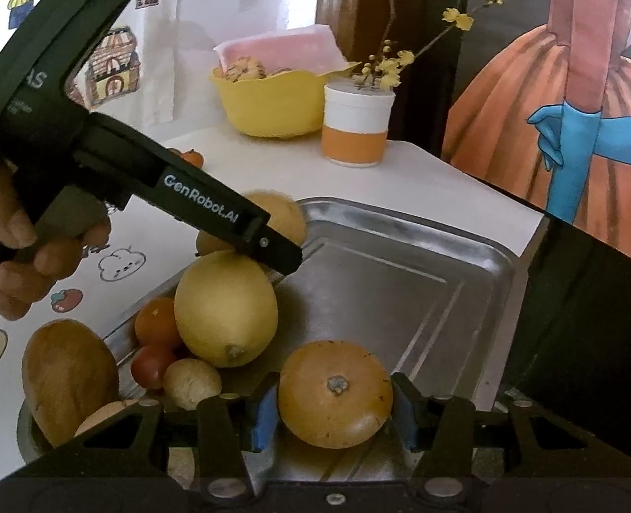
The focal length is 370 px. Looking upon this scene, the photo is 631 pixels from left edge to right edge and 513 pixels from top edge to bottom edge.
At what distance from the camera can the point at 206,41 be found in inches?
18.86

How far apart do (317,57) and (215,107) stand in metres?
0.190

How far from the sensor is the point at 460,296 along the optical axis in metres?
0.232

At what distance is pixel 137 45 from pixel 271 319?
1.464 ft

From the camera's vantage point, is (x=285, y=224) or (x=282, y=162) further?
(x=282, y=162)

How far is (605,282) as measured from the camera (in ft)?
1.854

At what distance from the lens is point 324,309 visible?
0.227m

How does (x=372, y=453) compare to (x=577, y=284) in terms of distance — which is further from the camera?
(x=577, y=284)

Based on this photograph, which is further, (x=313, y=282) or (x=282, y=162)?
(x=282, y=162)

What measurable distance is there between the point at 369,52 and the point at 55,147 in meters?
0.570

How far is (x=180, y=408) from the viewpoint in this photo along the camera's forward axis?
0.532ft

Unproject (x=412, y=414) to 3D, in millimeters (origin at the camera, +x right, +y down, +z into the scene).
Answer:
(29, 47, 101)

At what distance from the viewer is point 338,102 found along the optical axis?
1.310ft

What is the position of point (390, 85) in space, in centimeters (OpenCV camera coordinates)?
(6.7, -16.2, 31.5)

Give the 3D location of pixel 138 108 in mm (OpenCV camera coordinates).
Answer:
(-249, -212, 446)

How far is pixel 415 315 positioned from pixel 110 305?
0.670ft

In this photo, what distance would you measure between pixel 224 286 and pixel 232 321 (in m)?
0.017

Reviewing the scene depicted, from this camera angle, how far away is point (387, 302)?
23.2 centimetres

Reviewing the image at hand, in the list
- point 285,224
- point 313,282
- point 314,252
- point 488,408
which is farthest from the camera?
point 314,252

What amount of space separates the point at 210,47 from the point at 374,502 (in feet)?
1.964

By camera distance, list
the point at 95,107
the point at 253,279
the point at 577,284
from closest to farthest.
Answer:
the point at 253,279 → the point at 95,107 → the point at 577,284

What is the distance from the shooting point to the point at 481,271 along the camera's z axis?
0.253m

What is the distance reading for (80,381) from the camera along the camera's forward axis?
12.8cm
